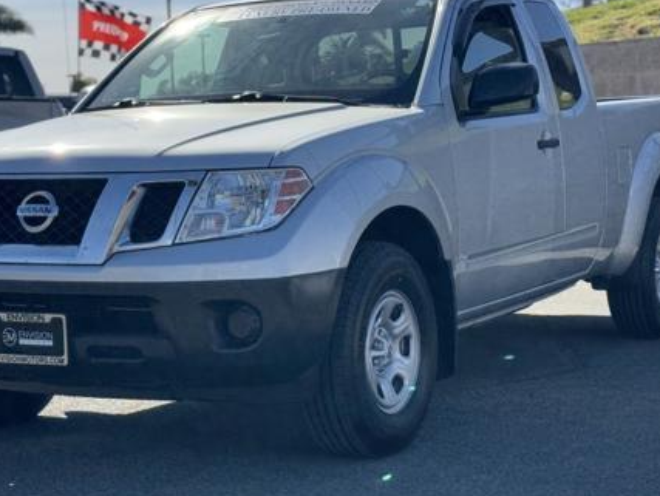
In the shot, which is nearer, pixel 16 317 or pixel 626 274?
pixel 16 317

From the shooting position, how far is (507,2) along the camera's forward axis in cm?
735

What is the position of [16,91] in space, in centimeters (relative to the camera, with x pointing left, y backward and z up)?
(260, -1277, 129)

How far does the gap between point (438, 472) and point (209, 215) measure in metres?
1.29

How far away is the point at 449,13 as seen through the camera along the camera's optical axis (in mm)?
6732

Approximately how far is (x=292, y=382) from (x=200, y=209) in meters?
0.67

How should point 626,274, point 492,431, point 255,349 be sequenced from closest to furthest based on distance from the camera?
point 255,349
point 492,431
point 626,274

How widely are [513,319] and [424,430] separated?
12.3ft

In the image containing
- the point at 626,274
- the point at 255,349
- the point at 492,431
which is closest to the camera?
the point at 255,349

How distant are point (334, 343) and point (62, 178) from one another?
111cm

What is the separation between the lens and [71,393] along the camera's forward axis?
215 inches

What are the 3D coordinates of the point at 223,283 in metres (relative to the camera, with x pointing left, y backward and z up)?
(0.35, -5.12, -0.12)

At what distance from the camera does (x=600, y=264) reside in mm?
8089

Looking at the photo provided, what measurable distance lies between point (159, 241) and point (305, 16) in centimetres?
201

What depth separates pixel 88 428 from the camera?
648 cm

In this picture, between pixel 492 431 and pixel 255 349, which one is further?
pixel 492 431

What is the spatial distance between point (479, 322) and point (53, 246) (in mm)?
2208

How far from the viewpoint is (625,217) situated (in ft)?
27.1

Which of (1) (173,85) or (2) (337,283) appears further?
(1) (173,85)

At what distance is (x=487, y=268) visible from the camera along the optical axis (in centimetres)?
665

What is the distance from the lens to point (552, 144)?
726 centimetres

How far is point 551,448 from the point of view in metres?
6.02

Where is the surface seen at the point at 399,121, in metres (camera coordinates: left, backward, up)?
(-0.27, -6.00, 0.49)
